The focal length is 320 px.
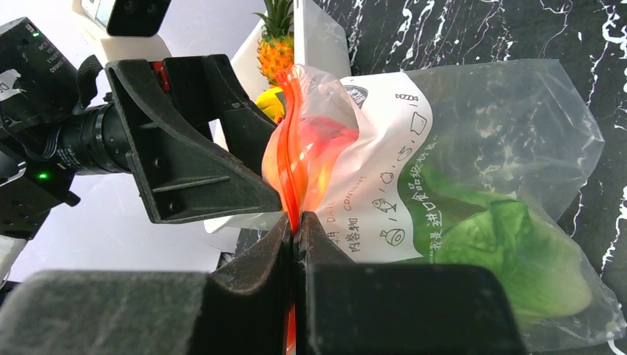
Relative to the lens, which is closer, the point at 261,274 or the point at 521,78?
the point at 261,274

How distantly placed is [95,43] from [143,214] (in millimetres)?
622

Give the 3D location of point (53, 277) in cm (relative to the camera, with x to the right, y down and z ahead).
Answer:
(-2.8, 1.0, 3.4)

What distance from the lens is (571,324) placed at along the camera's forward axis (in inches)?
9.84

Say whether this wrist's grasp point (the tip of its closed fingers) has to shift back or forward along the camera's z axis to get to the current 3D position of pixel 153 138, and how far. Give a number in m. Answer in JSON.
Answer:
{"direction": "forward", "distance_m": 0.043}

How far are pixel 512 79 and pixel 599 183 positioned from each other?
0.135 metres

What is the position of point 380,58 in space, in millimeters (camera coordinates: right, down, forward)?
(114, -209, 547)

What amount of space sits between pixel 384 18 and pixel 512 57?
0.274m

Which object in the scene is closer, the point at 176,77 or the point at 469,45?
the point at 176,77

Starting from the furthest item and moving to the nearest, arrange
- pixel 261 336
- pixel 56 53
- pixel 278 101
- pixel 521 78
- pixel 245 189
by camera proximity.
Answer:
pixel 278 101 → pixel 521 78 → pixel 56 53 → pixel 245 189 → pixel 261 336

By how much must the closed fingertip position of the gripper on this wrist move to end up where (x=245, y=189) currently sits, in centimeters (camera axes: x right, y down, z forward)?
(-3.3, -1.2, 4.5)

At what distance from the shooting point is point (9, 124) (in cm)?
22.9

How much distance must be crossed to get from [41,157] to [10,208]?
0.149 ft

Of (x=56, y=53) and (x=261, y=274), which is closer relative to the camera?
(x=261, y=274)

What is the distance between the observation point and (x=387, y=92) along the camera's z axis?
0.561 feet

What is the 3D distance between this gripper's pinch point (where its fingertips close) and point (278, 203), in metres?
0.045

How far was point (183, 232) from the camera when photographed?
79.0cm

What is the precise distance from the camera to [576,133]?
0.287 m

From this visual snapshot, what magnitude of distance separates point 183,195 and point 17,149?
145mm

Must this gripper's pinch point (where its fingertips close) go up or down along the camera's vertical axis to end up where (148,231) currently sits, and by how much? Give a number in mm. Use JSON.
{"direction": "down", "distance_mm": 102}

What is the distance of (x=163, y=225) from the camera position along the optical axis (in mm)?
762

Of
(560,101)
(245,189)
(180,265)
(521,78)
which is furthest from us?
(180,265)

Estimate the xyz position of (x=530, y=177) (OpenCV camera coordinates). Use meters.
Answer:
(0.204, -0.003, 0.299)

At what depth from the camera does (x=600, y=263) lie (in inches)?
9.97

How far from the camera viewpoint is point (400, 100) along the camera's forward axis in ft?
0.549

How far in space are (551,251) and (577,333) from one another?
0.211 ft

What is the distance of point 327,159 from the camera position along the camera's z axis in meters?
0.146
